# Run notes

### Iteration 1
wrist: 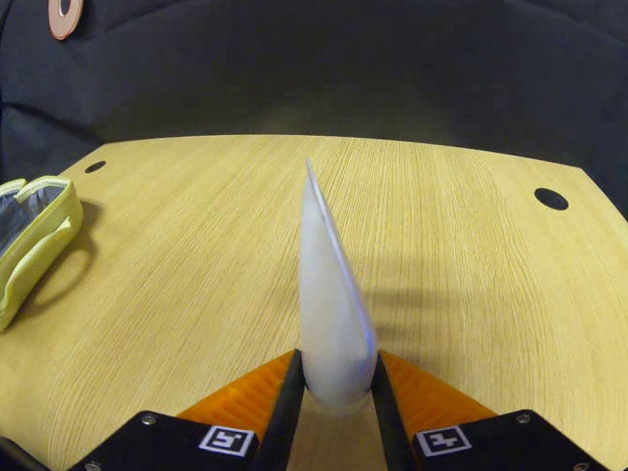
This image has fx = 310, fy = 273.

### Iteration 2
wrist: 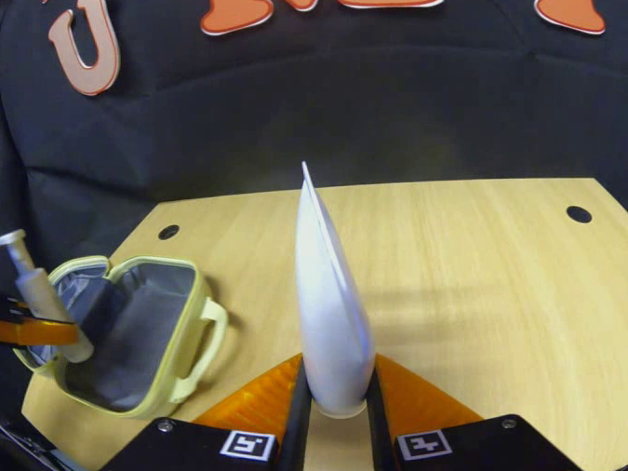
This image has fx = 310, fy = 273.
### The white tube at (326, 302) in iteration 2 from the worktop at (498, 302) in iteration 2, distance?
Around 0.330 m

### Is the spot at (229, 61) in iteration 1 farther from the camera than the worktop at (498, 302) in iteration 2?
Yes

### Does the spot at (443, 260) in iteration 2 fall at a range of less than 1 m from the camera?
Yes

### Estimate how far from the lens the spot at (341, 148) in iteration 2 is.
Around 0.515 m

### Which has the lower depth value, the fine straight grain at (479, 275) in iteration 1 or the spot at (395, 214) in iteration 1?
The fine straight grain at (479, 275) in iteration 1

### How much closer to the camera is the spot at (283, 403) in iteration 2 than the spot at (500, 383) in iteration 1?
0.067 m

